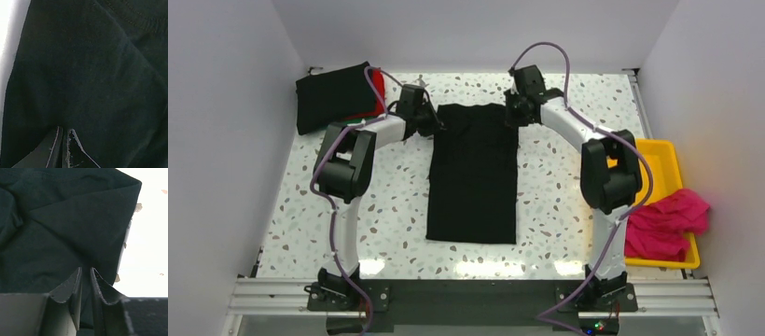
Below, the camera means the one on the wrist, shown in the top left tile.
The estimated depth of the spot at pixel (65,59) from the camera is 13.9 cm.
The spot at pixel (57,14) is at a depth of 13.3 cm.
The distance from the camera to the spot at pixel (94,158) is 16.5 cm.
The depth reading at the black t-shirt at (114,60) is 15.5 cm.
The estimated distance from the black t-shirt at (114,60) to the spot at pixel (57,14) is 4.3 cm.
